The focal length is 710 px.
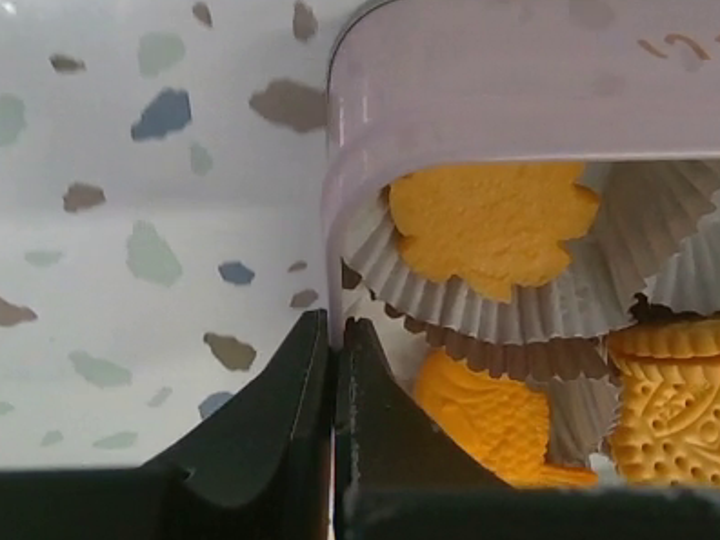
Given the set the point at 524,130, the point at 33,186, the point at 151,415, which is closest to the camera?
the point at 524,130

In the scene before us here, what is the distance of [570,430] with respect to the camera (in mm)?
178

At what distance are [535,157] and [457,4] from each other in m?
0.048

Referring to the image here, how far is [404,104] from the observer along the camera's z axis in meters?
0.109

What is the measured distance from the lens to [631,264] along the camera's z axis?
144 mm

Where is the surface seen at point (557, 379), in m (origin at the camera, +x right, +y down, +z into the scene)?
(0.045, 0.024, 0.162)

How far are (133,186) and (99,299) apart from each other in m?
0.038

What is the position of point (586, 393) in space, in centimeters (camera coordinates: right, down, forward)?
(5.4, 2.9, 17.1)

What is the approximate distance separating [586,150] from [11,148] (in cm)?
12.0

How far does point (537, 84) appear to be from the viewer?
109mm

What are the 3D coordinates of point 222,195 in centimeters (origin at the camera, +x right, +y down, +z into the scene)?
(-3.2, -1.8, 16.8)

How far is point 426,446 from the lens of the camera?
0.272 ft

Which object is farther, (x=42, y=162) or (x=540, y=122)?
(x=42, y=162)

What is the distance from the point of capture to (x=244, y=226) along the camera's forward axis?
175 millimetres

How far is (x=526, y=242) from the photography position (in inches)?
5.78

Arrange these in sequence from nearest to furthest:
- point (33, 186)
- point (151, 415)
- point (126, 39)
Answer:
point (126, 39), point (33, 186), point (151, 415)

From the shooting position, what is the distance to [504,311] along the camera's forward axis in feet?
0.510

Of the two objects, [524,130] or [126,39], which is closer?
[524,130]

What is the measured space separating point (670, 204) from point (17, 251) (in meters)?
0.147

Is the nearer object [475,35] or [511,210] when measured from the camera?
[475,35]

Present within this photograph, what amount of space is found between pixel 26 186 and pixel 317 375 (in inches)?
3.61

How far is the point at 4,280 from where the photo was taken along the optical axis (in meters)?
0.177

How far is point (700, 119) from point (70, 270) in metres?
0.145
